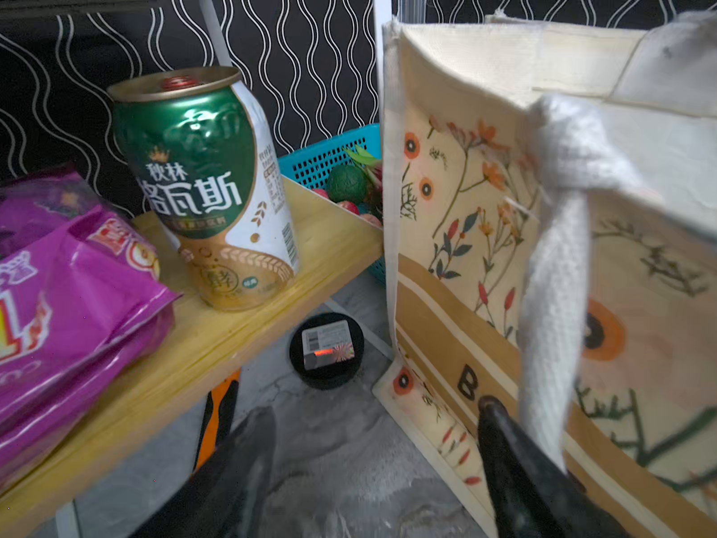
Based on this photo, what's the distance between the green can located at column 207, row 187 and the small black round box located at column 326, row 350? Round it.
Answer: 9 inches
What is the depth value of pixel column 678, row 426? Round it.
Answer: 3 inches
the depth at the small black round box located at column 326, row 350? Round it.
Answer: 13 inches
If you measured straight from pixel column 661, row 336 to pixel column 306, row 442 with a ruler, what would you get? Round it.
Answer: 11 inches
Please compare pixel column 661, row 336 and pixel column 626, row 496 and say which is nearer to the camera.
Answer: pixel column 661, row 336
